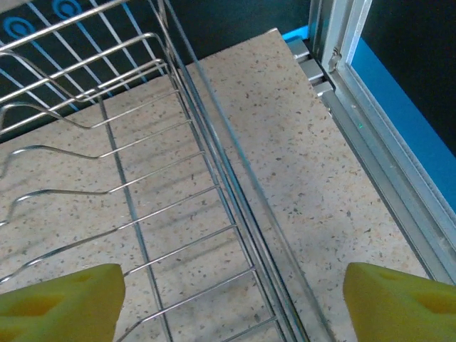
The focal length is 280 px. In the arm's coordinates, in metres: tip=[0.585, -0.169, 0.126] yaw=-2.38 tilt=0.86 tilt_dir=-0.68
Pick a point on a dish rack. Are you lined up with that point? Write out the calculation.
Dish rack: at (266, 286)
Going straight down, the gripper lands at: (255, 283)
Gap right in the picture ≈ 0.008 m
Gap up in the picture ≈ -0.002 m
Picture right, in the arm's axes = (cos(yaw), sin(yaw)) = (cos(-2.38), sin(-2.38)) = (-0.724, -0.690)
Picture up, in the arm's axes = (-sin(yaw), cos(yaw)) = (0.690, -0.724)
Move = gap right × picture right + gap up × picture up = 0.008 × (-0.724, -0.690) + (-0.002) × (0.690, -0.724) = (-0.007, -0.004) m
Target = tip + move = (0.585, -0.169) + (-0.007, -0.004) = (0.578, -0.173) m
Distance to move = √((-0.007)² + (-0.004)²) = 0.008 m
Lined up (within 0.02 m)? 0.008 < 0.02, so yes
